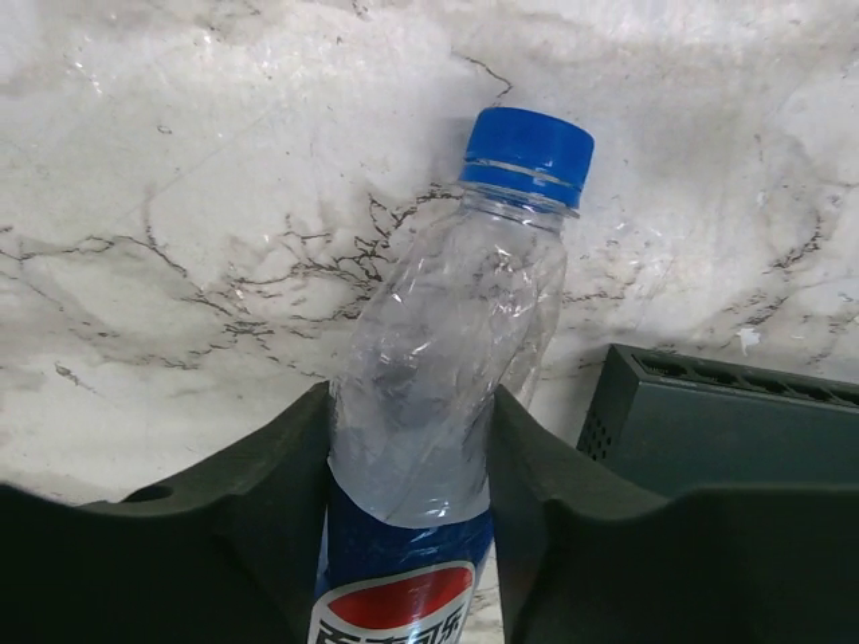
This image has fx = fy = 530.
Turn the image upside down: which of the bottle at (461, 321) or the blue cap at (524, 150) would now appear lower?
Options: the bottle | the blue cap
the blue cap
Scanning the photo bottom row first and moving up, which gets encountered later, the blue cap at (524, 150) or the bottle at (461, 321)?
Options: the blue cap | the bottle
the blue cap
